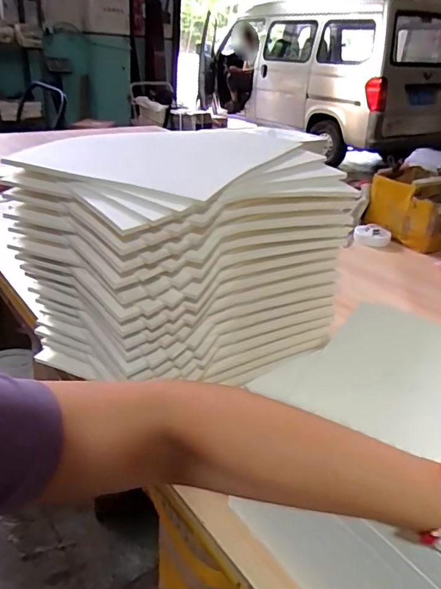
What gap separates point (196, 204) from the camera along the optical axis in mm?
468

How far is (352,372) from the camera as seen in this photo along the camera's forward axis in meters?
0.578

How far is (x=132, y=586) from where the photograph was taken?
1304 mm

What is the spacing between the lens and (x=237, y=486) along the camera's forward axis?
0.338 meters

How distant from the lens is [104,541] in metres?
1.413

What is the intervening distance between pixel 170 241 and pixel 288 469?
256mm

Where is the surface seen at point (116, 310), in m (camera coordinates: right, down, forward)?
(-0.112, 0.017, 0.501)

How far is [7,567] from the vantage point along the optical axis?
1321 millimetres

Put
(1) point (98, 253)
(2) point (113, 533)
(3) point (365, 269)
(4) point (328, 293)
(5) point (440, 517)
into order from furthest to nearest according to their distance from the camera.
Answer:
1. (2) point (113, 533)
2. (3) point (365, 269)
3. (4) point (328, 293)
4. (1) point (98, 253)
5. (5) point (440, 517)

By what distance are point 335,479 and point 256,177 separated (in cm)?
35.9

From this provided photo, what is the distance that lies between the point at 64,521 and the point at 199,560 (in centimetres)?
97.0

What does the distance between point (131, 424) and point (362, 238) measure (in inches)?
42.67

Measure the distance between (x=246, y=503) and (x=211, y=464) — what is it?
0.199 metres

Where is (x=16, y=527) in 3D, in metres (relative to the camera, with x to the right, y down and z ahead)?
(-0.617, 0.700, 1.413)

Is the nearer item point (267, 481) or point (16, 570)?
point (267, 481)

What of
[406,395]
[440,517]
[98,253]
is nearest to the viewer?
[440,517]

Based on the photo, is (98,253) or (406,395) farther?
(406,395)

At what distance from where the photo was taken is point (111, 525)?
1453 mm

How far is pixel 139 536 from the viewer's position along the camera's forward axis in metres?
1.436

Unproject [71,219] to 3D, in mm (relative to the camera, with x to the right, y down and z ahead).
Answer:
(-170, -85, 531)

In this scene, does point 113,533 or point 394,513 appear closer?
point 394,513

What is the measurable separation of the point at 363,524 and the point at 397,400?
0.228m

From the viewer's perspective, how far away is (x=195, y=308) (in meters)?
0.529
